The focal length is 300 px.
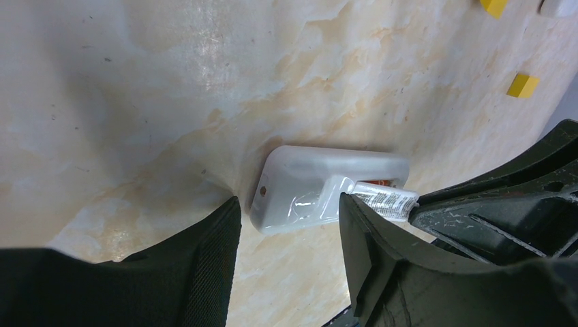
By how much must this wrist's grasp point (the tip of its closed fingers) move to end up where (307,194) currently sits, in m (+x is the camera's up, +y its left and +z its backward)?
(0.003, -0.007, -0.006)

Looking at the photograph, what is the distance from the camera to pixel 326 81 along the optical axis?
15.1 cm

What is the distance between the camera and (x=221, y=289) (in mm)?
105

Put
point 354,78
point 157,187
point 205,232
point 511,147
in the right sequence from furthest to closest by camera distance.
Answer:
point 511,147, point 354,78, point 157,187, point 205,232

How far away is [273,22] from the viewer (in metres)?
0.117

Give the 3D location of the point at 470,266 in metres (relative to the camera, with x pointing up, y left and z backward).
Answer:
(-0.024, -0.042, -0.069)

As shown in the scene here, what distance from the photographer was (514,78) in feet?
1.090

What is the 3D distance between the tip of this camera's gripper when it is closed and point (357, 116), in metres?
0.070

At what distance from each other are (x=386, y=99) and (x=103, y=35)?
15.8 cm

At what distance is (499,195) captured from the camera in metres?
0.179

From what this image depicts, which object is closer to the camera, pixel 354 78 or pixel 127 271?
pixel 127 271

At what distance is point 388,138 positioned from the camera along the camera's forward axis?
21.8cm

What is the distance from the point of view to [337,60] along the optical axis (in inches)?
5.87

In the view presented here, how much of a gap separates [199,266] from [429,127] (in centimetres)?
23.4

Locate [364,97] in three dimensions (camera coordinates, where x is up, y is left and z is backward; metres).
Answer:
(0.040, -0.042, -0.177)

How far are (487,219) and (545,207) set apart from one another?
3.2 cm

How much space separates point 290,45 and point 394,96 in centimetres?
9.8

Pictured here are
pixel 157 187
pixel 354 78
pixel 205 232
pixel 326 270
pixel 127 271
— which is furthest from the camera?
pixel 326 270

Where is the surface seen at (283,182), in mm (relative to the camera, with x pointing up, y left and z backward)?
(-9, 5, -144)

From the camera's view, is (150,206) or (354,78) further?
(354,78)

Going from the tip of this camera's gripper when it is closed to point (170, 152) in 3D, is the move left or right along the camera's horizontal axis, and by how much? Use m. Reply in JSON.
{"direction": "left", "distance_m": 0.049}

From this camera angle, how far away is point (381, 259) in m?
0.091

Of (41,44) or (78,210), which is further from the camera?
(78,210)

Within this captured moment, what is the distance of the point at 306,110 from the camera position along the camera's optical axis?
0.497 ft

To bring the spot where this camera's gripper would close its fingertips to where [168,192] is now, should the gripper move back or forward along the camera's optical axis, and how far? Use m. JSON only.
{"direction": "back", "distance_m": 0.025}

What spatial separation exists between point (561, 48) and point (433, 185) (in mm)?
279

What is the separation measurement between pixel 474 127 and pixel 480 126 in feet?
0.052
